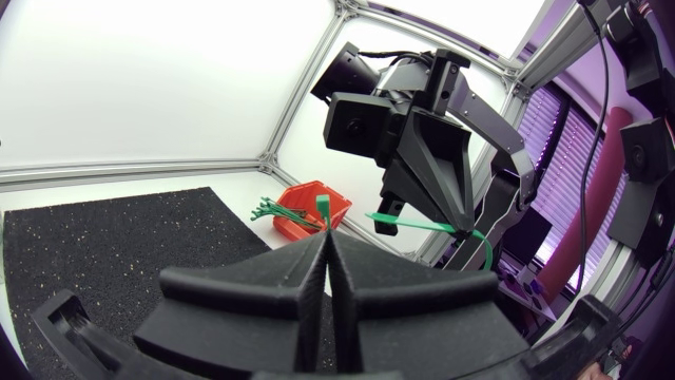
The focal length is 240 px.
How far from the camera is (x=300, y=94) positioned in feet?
2.976

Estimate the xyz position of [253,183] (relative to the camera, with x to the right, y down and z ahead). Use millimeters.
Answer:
(-265, 39, 832)

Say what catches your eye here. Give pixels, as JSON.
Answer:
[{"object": "tie", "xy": [423, 224]}]

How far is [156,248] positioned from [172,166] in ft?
0.999

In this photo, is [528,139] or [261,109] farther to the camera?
[528,139]

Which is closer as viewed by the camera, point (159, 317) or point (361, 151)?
point (159, 317)

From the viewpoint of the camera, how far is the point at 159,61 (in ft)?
1.382

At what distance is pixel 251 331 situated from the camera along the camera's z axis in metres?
0.034

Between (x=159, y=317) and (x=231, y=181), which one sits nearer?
(x=159, y=317)

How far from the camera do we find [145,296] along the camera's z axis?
250 mm

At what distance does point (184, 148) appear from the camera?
63.3 centimetres

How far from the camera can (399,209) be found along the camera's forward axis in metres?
0.203

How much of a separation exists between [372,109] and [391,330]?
0.166m

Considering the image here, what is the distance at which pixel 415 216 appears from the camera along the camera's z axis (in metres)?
0.772

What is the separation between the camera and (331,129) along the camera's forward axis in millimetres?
186

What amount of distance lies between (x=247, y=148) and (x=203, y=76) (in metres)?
0.370

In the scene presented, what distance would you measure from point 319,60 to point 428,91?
0.812 m

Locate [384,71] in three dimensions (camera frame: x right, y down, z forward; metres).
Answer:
(0.061, -0.108, 0.235)
